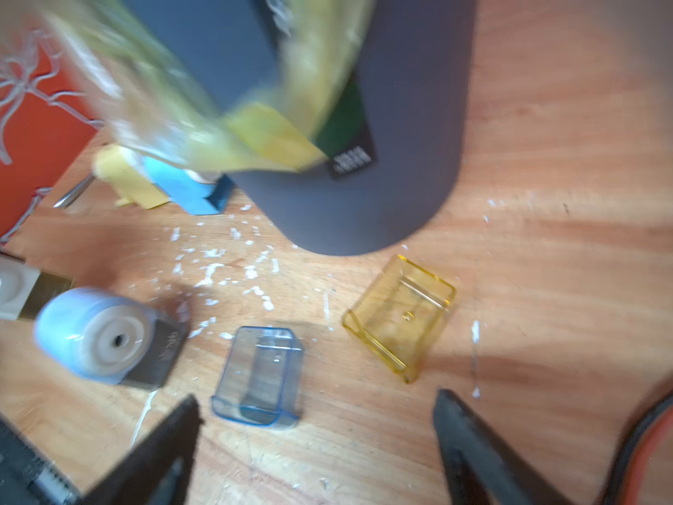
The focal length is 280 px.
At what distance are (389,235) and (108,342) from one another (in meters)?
0.219

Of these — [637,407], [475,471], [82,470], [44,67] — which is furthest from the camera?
[44,67]

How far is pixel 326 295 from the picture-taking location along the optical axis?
0.773 ft

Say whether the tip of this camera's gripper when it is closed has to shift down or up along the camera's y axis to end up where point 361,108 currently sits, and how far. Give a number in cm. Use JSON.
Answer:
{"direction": "up", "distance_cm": 11.0}

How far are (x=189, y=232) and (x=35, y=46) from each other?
2.182 ft

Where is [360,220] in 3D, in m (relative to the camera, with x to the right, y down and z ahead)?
(0.016, -0.021, 0.198)

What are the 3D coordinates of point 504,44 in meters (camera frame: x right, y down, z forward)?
(0.179, -0.208, 0.311)

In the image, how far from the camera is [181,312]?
278 mm

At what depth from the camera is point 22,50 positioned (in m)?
0.547

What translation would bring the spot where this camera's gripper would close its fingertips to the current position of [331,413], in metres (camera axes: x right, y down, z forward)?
(0.002, 0.052, 0.096)

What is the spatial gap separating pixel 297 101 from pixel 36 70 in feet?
2.839

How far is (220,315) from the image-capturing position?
0.856 ft

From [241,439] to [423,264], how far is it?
179 mm

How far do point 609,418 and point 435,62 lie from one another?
0.185m

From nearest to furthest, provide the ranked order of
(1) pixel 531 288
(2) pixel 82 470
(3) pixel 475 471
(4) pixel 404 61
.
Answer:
(3) pixel 475 471 → (4) pixel 404 61 → (1) pixel 531 288 → (2) pixel 82 470

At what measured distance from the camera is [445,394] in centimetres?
10.0

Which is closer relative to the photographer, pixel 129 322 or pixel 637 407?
pixel 637 407

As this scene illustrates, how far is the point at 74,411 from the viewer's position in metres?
0.261

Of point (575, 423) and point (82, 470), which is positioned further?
point (82, 470)

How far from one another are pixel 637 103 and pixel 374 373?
27.5 cm

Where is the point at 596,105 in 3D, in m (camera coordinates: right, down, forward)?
(0.208, -0.110, 0.240)

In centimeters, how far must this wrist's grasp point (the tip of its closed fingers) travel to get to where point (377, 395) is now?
10.5

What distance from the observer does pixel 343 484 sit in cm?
17.1

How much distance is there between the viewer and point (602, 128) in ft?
0.750

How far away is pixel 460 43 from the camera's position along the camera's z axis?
0.485ft

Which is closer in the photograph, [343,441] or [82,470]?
[343,441]

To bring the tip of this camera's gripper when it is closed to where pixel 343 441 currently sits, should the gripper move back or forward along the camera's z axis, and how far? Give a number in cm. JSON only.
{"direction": "forward", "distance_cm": 8.6}
